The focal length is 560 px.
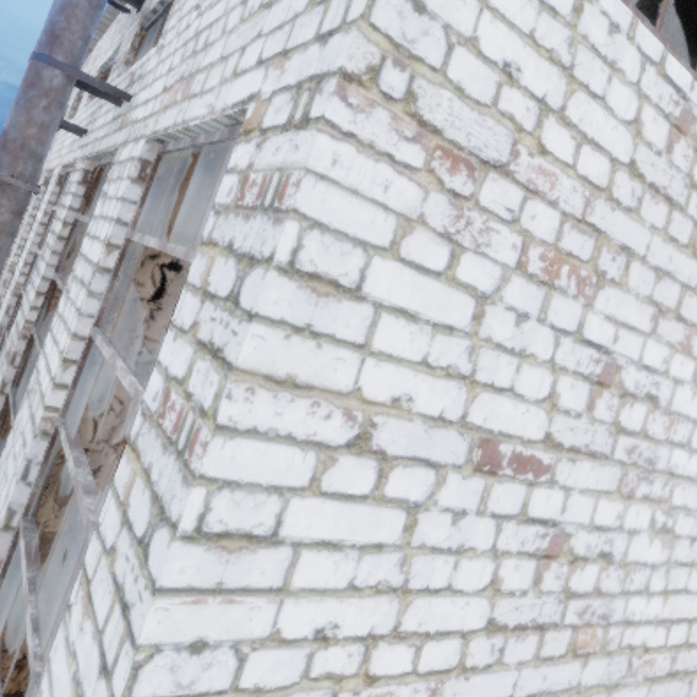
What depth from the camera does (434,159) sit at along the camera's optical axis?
9.57 feet

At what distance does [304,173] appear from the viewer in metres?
2.55

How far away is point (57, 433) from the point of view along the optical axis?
19.8 ft

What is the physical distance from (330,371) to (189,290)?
1.10 meters

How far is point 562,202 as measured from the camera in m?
3.53

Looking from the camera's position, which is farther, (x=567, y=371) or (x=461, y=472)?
(x=567, y=371)

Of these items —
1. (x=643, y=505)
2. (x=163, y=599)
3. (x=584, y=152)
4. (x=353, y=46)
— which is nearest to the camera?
(x=353, y=46)

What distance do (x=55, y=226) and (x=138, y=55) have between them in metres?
3.46

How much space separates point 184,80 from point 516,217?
3599 millimetres

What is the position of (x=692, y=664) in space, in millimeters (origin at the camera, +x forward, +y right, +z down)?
(5960, 3330, 2988)

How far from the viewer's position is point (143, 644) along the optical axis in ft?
8.93

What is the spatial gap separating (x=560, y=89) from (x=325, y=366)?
7.37 feet

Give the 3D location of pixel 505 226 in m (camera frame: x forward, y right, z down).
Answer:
(3.31, 0.94, -0.74)

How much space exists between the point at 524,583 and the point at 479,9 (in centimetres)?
372

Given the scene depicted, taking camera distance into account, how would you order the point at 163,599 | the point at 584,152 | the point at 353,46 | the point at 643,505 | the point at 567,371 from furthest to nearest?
the point at 643,505 > the point at 567,371 > the point at 584,152 > the point at 163,599 > the point at 353,46

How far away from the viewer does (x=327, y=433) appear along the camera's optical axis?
9.76ft

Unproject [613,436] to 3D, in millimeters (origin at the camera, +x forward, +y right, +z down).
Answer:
(4401, 2000, 634)

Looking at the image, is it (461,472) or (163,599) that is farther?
(461,472)

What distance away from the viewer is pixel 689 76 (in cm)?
396

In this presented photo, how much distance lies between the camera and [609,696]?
17.0 ft

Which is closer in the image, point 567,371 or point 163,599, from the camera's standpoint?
point 163,599

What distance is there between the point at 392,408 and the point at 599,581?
2729 millimetres

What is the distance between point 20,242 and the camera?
1696 centimetres
